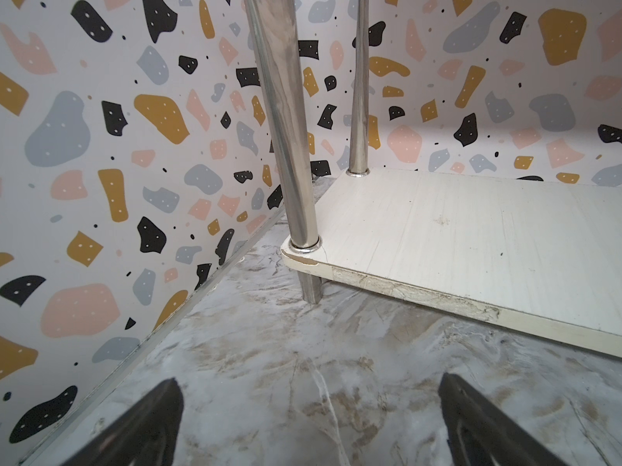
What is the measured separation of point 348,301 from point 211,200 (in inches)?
9.41

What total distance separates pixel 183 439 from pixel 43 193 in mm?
218

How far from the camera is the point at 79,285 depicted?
249 mm

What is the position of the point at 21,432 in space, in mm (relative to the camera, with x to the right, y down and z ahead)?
(-251, 162, 219)

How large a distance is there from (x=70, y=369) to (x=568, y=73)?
63.8cm

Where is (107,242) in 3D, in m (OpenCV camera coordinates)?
(-0.207, 0.010, 0.266)

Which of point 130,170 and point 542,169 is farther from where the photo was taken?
point 542,169

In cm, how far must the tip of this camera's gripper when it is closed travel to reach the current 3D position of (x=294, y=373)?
13.2

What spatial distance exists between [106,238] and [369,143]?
41.4 cm

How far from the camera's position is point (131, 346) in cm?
29.7

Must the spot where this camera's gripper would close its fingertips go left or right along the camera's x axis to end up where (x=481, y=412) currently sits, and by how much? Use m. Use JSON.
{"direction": "right", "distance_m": 0.049}

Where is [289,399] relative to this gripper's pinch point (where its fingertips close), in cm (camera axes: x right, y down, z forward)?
(-1.6, 6.4, 10.5)

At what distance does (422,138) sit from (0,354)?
54.9 centimetres

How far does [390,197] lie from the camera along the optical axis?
0.291 meters

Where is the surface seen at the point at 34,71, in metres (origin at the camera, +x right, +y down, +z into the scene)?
(-0.215, -0.117, 0.211)

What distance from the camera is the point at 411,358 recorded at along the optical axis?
0.212 meters

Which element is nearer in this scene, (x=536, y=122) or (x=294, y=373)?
(x=294, y=373)

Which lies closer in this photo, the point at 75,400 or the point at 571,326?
the point at 571,326

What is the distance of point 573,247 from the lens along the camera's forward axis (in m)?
0.202

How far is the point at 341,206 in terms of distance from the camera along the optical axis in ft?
0.941

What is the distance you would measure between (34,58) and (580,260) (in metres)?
0.436

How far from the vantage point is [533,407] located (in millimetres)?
175

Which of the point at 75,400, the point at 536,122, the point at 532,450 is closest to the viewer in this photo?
the point at 532,450

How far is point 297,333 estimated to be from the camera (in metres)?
0.241

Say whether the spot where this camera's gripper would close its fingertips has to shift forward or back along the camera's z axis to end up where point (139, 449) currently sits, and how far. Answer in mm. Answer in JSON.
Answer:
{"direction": "back", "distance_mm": 23}

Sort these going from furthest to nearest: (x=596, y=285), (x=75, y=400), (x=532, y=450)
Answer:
1. (x=75, y=400)
2. (x=596, y=285)
3. (x=532, y=450)

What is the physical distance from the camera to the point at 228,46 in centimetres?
36.9
